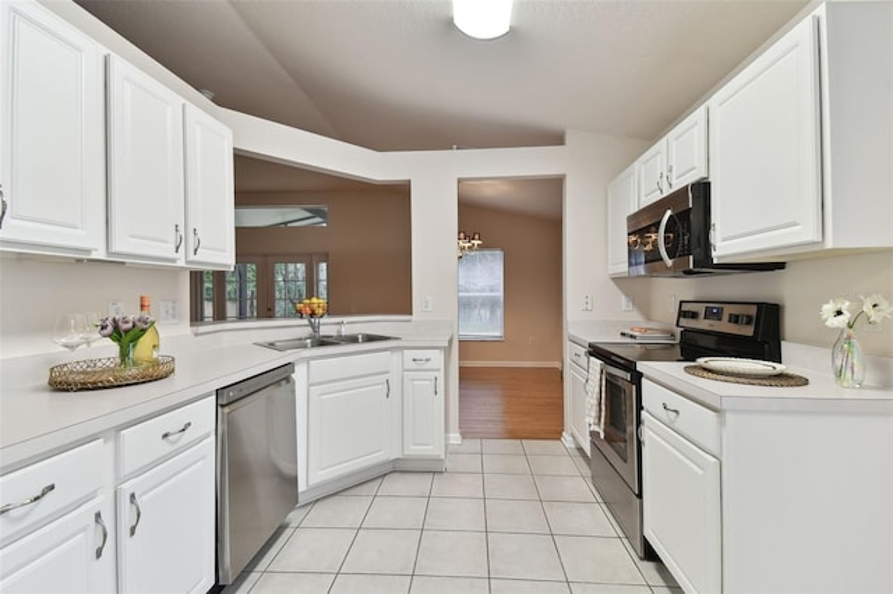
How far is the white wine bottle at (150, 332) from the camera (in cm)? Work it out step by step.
Edges: (148, 295), (139, 363)
Physical span ≈ 26.3 cm
Apparent span = √((148 − 139)² + (363 − 295)²) = 69 px
Focal length ≈ 390 px
Depth = focal length × physical span / apparent span = 390 × 26.3 / 69 = 148.7 cm
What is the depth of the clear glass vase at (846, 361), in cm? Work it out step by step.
Edges: (846, 327), (850, 387)
Physical span ≈ 19.6 cm
Apparent span = √((850 − 846)² + (387 − 327)²) = 60 px
Depth = focal length × physical span / apparent span = 390 × 19.6 / 60 = 127.4 cm
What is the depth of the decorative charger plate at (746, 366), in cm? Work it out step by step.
Edges: (696, 363), (785, 370)
Physical span ≈ 34.8 cm
Apparent span = √((785 − 696)² + (370 − 363)²) = 89 px
Depth = focal length × physical span / apparent span = 390 × 34.8 / 89 = 152.5 cm
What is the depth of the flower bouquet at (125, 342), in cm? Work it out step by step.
Edges: (100, 335), (158, 335)
Physical span ≈ 21.1 cm
Apparent span = 158 − 100 = 58 px
Depth = focal length × physical span / apparent span = 390 × 21.1 / 58 = 141.9 cm
